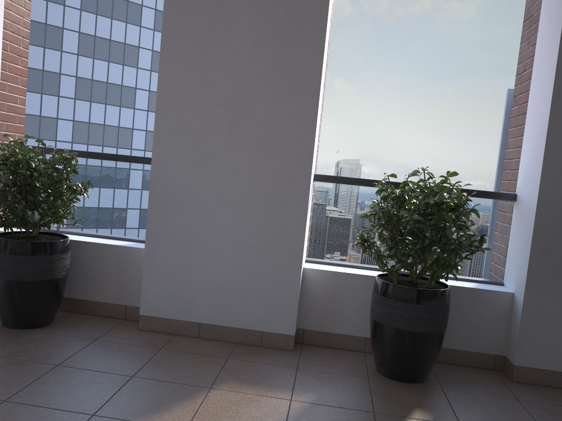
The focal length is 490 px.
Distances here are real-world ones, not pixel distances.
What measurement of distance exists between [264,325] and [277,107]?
1.34 meters

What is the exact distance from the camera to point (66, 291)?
3313 millimetres

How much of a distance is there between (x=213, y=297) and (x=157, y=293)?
1.19 ft

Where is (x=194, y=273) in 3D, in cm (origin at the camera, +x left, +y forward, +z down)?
(54, 304, 39)

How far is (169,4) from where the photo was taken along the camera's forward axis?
9.67 ft

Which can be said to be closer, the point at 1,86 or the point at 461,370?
the point at 461,370

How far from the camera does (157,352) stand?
9.10ft

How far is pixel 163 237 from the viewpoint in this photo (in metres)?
3.05

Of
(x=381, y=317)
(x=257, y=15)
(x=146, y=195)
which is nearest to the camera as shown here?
(x=381, y=317)

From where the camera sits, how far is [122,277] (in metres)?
3.26

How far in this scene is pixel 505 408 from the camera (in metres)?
2.50

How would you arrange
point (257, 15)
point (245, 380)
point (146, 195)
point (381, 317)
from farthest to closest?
point (146, 195)
point (257, 15)
point (381, 317)
point (245, 380)

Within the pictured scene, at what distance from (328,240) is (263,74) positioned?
1.17m

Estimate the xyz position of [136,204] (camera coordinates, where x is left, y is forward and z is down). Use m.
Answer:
(1.02, 3.42, -0.04)

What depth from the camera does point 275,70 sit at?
2.90 meters

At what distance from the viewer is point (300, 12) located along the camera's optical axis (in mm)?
2865

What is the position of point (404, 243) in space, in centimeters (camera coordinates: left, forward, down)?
(-65, 255, 17)

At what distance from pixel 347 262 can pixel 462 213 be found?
100cm

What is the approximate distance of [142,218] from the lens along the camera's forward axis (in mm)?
3421

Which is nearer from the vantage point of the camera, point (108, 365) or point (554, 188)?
point (108, 365)

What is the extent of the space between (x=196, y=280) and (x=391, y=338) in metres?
1.22

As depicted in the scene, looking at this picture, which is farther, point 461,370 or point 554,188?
point 461,370

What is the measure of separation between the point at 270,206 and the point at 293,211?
14 centimetres
